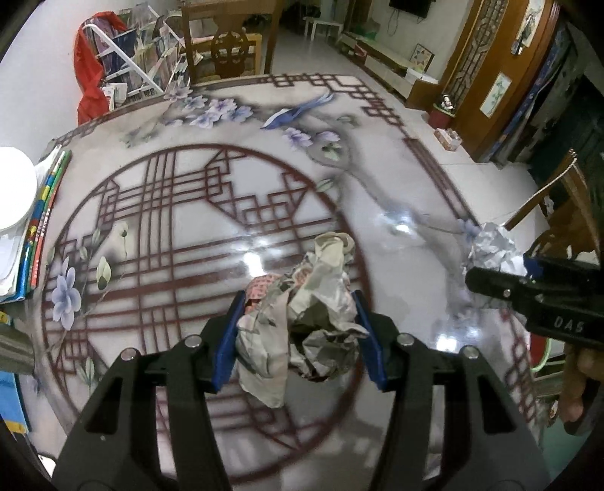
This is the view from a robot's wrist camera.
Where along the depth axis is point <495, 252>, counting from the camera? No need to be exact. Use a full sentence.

The distance from the camera to point <495, 252> is 12 cm.

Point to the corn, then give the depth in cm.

I can't tell, because I don't see any corn.

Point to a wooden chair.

<227, 49>

